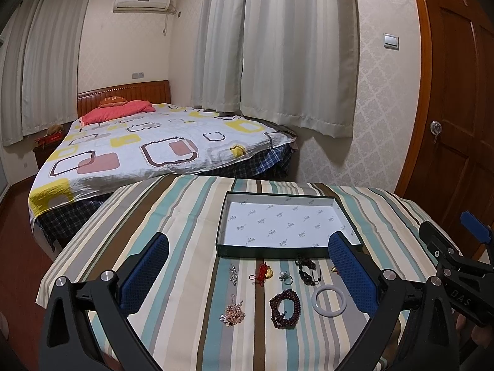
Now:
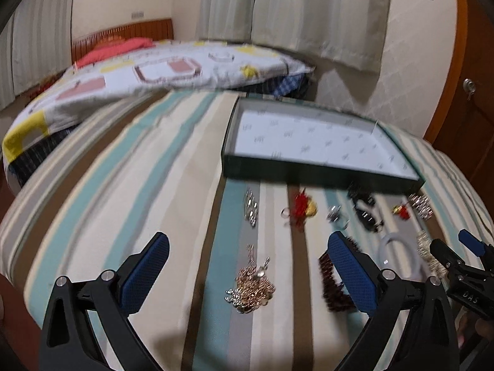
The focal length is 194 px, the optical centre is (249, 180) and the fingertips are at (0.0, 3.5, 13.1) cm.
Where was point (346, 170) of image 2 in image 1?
[296, 248]
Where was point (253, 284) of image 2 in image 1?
[233, 312]
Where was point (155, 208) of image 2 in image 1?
[178, 277]
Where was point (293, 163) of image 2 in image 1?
[260, 248]
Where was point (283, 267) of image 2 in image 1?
[250, 305]
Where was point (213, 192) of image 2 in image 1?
[211, 267]
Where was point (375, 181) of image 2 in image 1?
[319, 251]
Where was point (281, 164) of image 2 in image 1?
[253, 248]
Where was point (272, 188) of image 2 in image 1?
[246, 262]
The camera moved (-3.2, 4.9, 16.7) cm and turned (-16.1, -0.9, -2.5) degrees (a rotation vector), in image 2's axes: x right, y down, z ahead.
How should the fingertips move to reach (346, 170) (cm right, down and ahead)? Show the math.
Match in image 1: (296, 248)
Lens distortion: too large to triangulate
Depth ≈ 21.9 cm
Right of the camera ≈ 12.0 cm
Down from the camera ≈ -1.2 cm
From the fingertips = (right, down, depth) − fingertips = (12.0, -1.2, 21.9) − (0.0, 3.5, 13.1) = (12.0, -4.7, 8.8) cm
Between the fingers? no
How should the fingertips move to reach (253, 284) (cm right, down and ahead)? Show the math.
Match in image 1: (233, 312)
Lens distortion: too large to triangulate
Depth ≈ 14.5 cm
Right of the camera ≈ 0.3 cm
Down from the camera ≈ 8.7 cm
From the fingertips = (right, down, depth) − fingertips = (0.3, 8.7, 14.5) − (0.0, 3.5, 13.1) = (0.3, 5.2, 1.4) cm
Between the fingers? no
